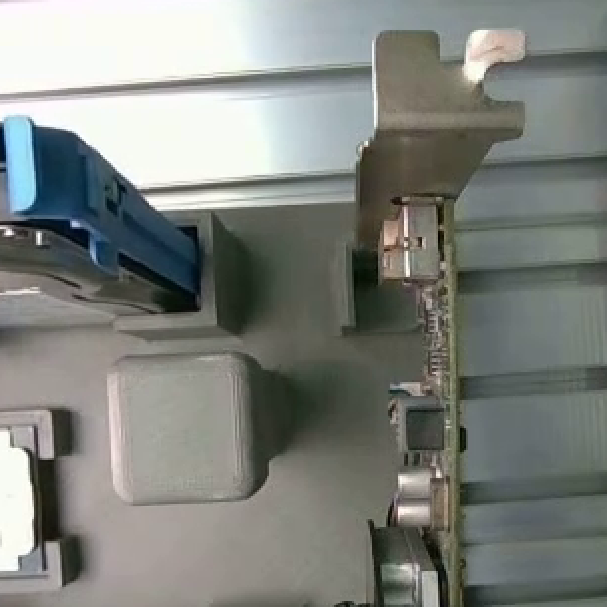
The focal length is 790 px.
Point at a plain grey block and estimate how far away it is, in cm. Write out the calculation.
Position in the image: (194, 440)
Opposite edges: (190, 356), (197, 499)
Apparent span = sqrt((197 - 190)**2 + (499 - 356)**2) = 143 px
True span ~ 2.8 cm
Distance = focal length * true span / apparent span = 790 * 2.8 / 143 = 15.5 cm
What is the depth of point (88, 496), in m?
0.29
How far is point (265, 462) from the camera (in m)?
0.16
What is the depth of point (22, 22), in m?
0.29
